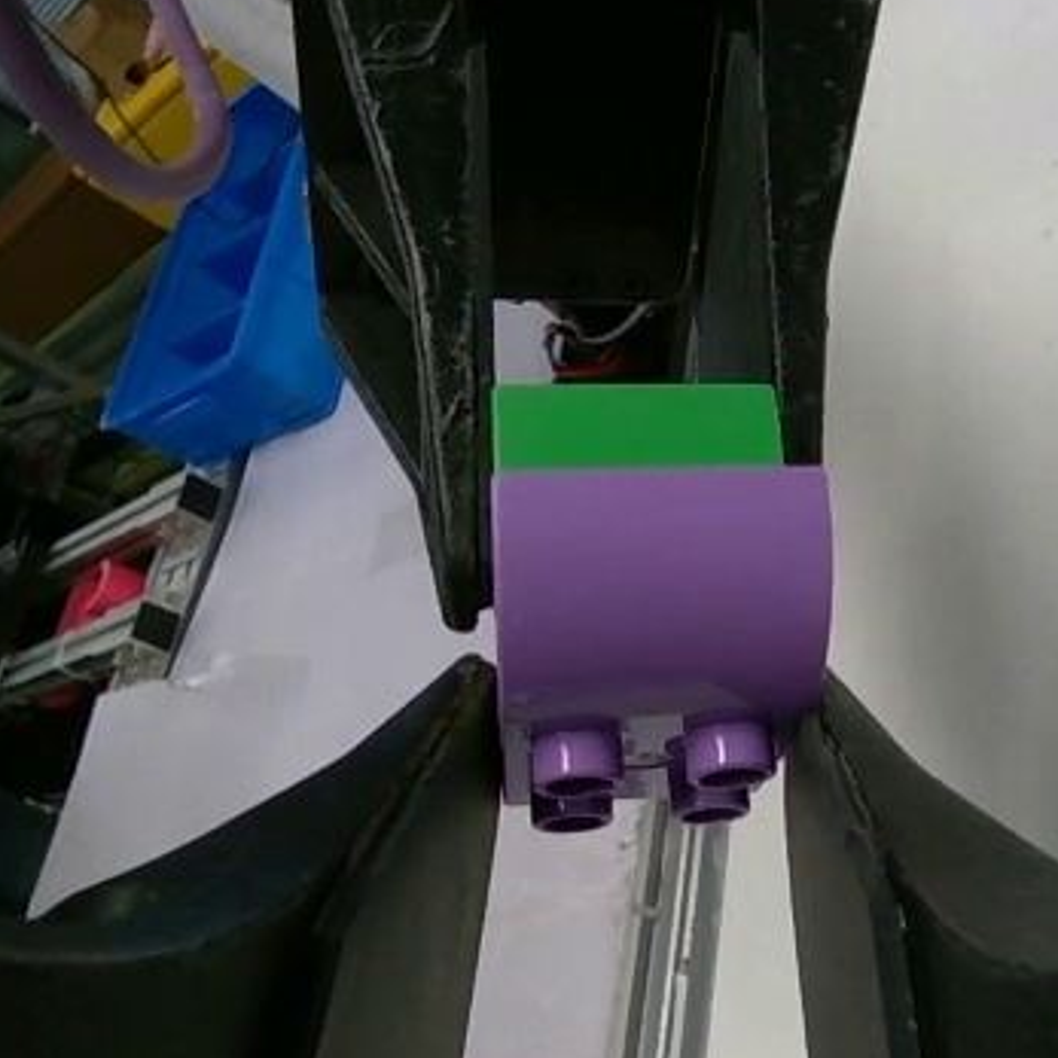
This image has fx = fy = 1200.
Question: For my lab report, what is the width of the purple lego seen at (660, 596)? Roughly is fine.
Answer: 3 centimetres

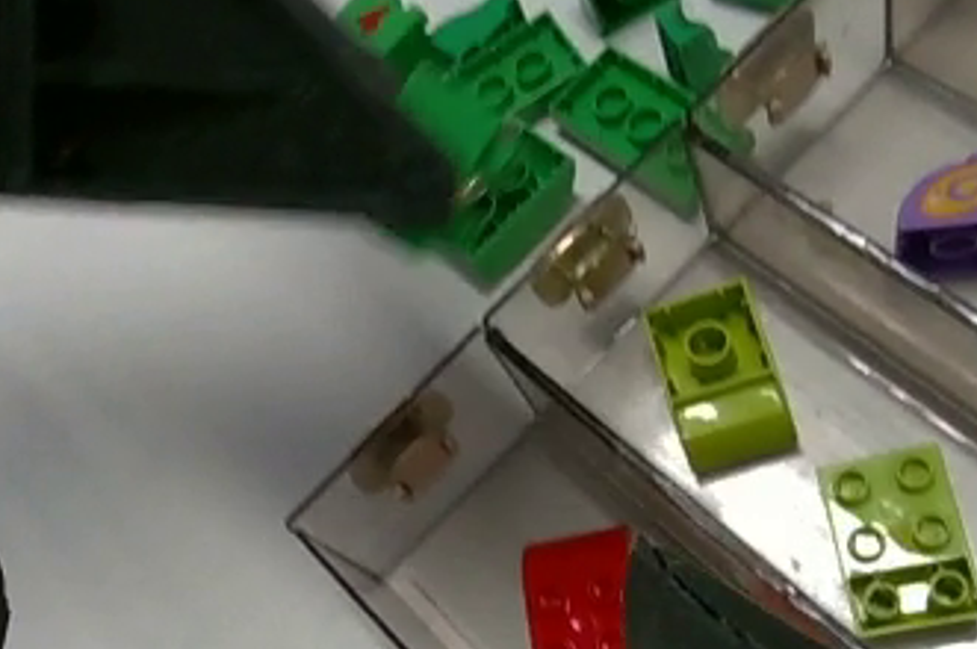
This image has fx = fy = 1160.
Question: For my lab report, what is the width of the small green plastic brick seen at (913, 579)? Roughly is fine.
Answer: 3 centimetres

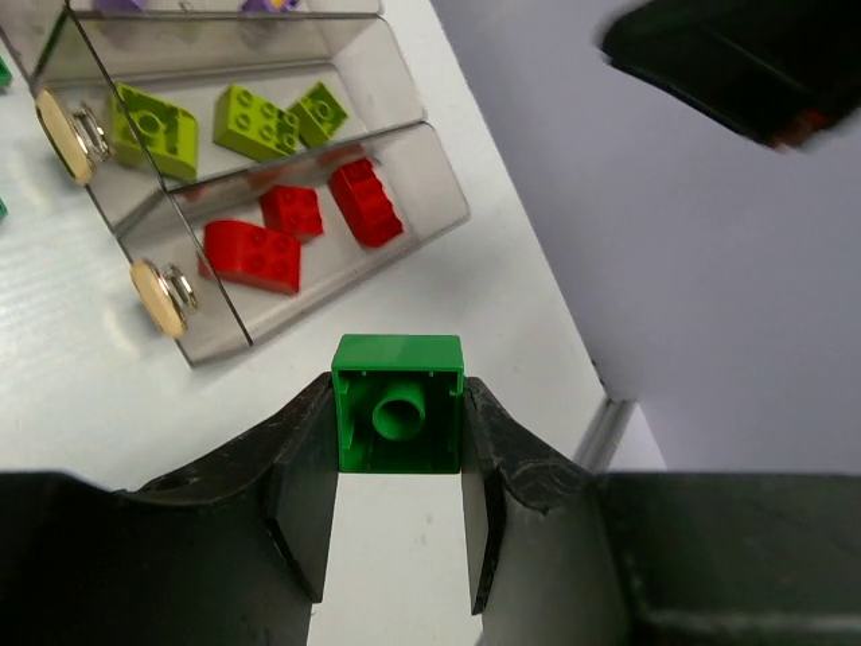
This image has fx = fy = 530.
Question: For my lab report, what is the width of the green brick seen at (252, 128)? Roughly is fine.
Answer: 4 centimetres

